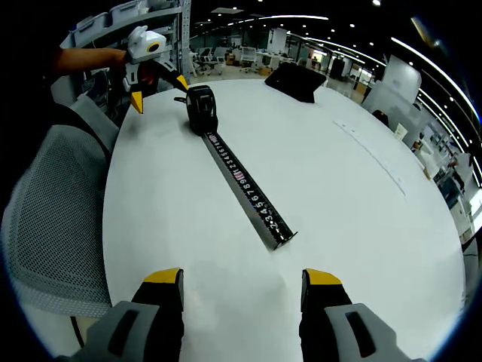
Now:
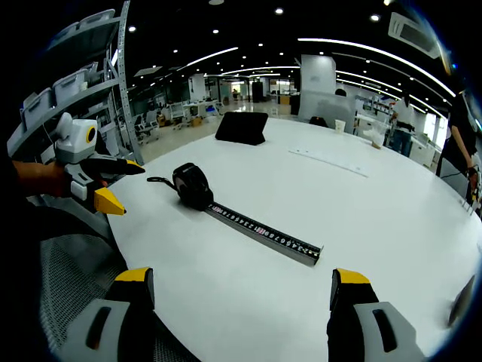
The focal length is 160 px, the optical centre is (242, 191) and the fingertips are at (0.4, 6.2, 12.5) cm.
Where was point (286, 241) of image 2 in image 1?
[258, 201]
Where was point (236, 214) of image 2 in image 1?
[226, 149]
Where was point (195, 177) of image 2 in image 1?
[202, 99]
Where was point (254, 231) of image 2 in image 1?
[231, 172]
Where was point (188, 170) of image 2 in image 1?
[199, 90]
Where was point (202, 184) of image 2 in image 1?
[206, 107]
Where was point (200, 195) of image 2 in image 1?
[203, 119]
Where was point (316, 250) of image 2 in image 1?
[286, 232]
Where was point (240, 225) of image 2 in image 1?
[223, 160]
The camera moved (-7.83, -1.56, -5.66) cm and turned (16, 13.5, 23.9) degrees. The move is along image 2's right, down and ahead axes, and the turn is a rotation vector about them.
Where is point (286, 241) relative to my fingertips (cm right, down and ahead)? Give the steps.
Same point in image 1: (258, 201)
Lens distortion: small
Without the rotation = (258, 201) rotated by (-16, -13.5, -23.9) degrees = (233, 247)
Shift in x = 233 − 286 = -53 px
Pixels from centre = 233 − 242 = -9 px
Depth = (focal length × move right − pixels from centre × move ahead) / shift = (160 × (-7.83) − (-9) × (-5.66)) / (-53) = (-1252.8 − 50.94) / (-53) = -1303.74 / (-53) = 24.6 cm
Right of the camera ≈ 7.1 cm
Down from the camera ≈ 8.2 cm
Offset = (right, down, depth) − fingertips = (7.1, 8.2, 24.6) − (0.4, 6.2, 12.5) = (6.7, 2.0, 12.1) cm
Is that point where the fingertips would close? no
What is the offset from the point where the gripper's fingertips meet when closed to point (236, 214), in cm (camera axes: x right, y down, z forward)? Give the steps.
Same point in image 1: (226, 149)
Lens distortion: small
Without the rotation = (226, 149) rotated by (-16, -13.5, -23.9) degrees = (181, 211)
Shift in x = 181 − 236 = -55 px
Pixels from centre = 181 − 242 = -61 px
Depth = (focal length × move right − pixels from centre × move ahead) / shift = (160 × (-7.83) − (-61) × (-5.66)) / (-55) = (-1252.8 − 345.26) / (-55) = -1598.06 / (-55) = 29.1 cm
Right of the camera = (x − centre x) × depth / focal length = (236 − 242) × 29.1 / 160 = -1.1 cm
Down from the camera = (y − centre y) × depth / focal length = (214 − 191) × 29.1 / 160 = 4.2 cm
Offset = (right, down, depth) − fingertips = (-1.1, 4.2, 29.1) − (0.4, 6.2, 12.5) = (-1.5, -2.0, 16.6) cm
Is that point where the fingertips would close? no
